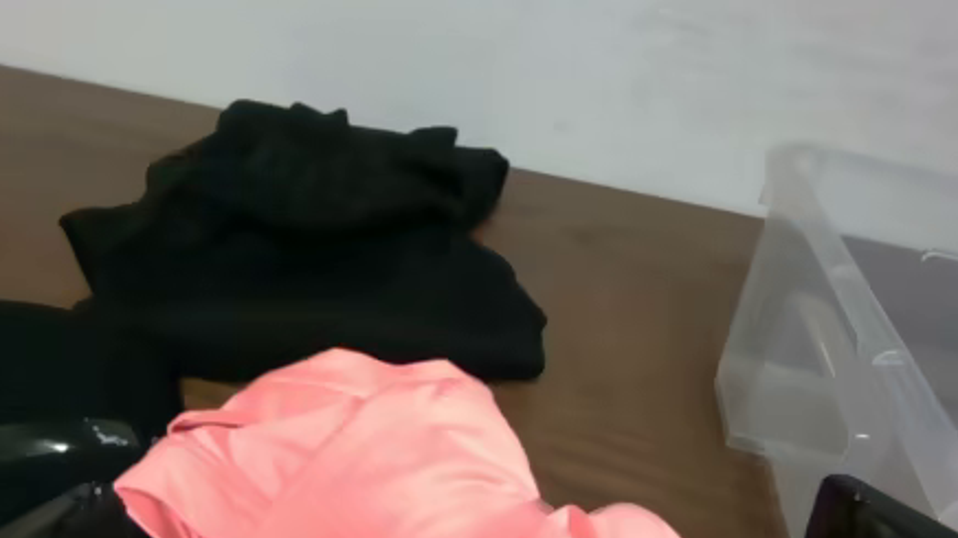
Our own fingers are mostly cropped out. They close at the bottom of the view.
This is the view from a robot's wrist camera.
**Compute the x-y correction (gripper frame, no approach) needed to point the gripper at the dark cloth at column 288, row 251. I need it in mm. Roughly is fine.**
Left 84 millimetres, down 83 millimetres.

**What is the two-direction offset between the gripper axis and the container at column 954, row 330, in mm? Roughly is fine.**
Right 278 millimetres, down 134 millimetres.

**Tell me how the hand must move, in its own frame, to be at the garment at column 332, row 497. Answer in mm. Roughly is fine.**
Left 40 millimetres, down 105 millimetres, forward 111 millimetres.

